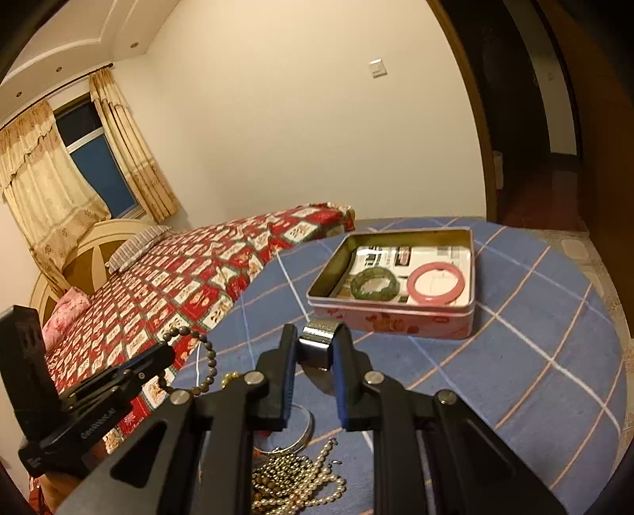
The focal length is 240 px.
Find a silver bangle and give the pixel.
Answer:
(300, 432)

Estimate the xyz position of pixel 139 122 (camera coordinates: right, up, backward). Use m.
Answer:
(-1.649, 1.435, -1.587)

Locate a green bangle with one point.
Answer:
(374, 283)

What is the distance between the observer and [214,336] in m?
0.368

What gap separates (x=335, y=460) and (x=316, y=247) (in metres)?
0.377

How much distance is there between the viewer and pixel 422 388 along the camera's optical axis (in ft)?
0.624

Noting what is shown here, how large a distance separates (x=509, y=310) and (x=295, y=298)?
304 millimetres

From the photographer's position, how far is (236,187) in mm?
2038

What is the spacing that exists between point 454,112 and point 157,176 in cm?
234.7

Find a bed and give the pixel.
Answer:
(190, 277)

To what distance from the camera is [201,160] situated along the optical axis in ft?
6.456

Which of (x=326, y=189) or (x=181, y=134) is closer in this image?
(x=326, y=189)

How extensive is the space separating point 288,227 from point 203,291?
0.276 m

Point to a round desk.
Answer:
[535, 357]

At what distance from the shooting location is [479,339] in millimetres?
199

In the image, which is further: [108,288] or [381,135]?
[108,288]

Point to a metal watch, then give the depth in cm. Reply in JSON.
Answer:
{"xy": [317, 341], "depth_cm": 11.2}

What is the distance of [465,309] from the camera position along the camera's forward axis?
7.45 inches

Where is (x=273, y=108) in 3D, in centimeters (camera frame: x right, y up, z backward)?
(-24.6, 110.0, -137.3)

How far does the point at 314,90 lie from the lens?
3.848 feet

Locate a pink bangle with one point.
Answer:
(436,283)

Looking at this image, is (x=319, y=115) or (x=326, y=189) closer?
(x=319, y=115)

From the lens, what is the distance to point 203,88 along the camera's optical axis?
1.433m
